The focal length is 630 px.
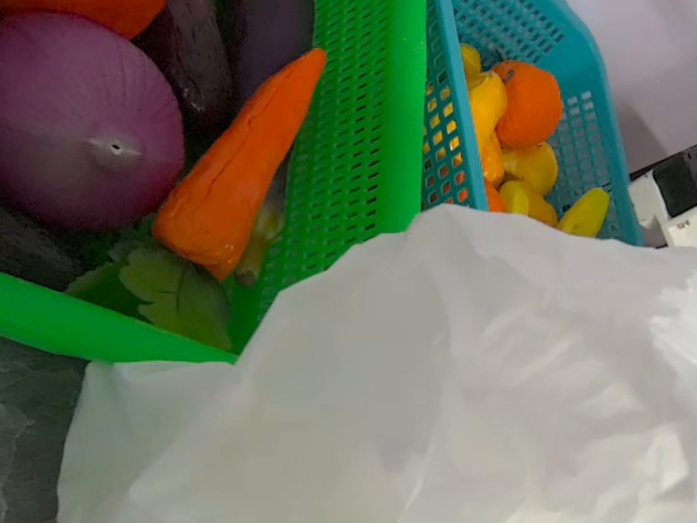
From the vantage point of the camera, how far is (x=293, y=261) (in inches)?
13.56

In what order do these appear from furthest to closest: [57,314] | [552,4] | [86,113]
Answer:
1. [552,4]
2. [86,113]
3. [57,314]

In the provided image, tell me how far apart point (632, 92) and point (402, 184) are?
446 mm

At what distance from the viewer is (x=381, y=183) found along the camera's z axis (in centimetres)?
33.0

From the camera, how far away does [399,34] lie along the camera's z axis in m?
0.38

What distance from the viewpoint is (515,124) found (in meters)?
0.52

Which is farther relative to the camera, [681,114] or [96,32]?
[681,114]

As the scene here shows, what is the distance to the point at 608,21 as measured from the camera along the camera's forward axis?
1.902 feet

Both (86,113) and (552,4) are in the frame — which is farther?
(552,4)

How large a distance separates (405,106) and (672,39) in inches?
15.21

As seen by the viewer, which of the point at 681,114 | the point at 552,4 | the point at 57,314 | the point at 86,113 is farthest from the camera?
the point at 681,114

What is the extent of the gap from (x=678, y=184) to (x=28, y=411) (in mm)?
356

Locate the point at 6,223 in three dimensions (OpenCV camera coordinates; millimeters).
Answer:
(-114, -9, 270)

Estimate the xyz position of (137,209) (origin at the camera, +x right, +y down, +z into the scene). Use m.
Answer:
(-0.079, -0.017, 0.294)

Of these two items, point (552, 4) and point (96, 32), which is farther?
point (552, 4)

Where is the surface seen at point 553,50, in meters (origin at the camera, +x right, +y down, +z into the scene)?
(0.193, -0.184, 0.589)

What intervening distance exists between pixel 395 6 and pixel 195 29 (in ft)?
0.36

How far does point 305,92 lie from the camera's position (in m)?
0.35

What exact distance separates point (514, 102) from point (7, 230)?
0.36 m

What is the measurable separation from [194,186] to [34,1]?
7.7 cm

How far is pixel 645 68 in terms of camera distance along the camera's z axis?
2.045ft

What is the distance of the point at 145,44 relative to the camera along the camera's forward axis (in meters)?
0.34

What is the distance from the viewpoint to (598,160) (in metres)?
0.57
